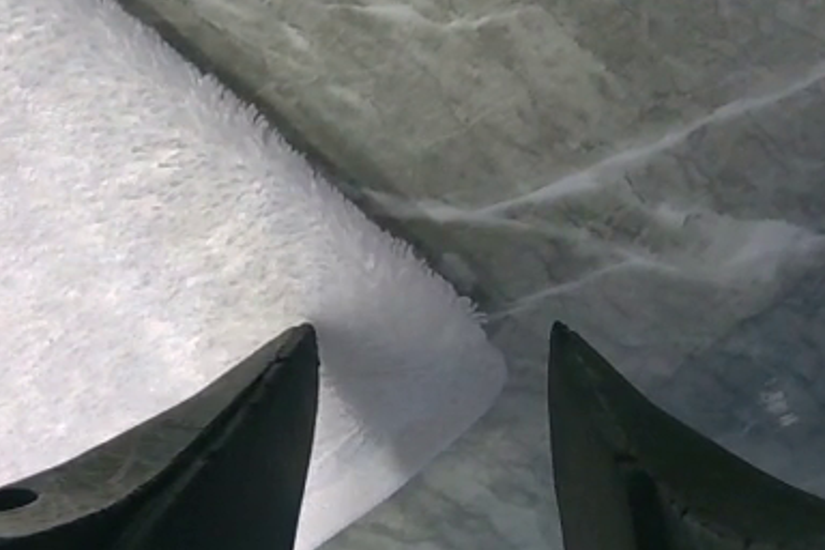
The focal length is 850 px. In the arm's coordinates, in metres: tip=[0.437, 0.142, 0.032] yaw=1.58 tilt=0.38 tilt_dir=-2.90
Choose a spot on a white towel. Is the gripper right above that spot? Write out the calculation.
White towel: pixel (29, 228)
Spot straight below the gripper: (438, 303)
Gap right in the image ≈ -0.074 m
Gap up in the image ≈ 0.017 m
Image right, in the arm's axes = (cos(yaw), sin(yaw)) = (cos(1.58), sin(1.58)) = (-0.009, 1.000)
Image up, in the arm's axes = (-sin(yaw), cos(yaw)) = (-1.000, -0.009)
Move = gap right × image right + gap up × image up = -0.074 × (-0.009, 1.000) + 0.017 × (-1.000, -0.009) = (-0.016, -0.074) m
Target = tip + move = (0.437, 0.142) + (-0.016, -0.074) = (0.421, 0.068) m
Length of the move = √((-0.016)² + (-0.074)²) = 0.076 m
Lined up (within 0.02 m)? 0.076 ≥ 0.02, so no
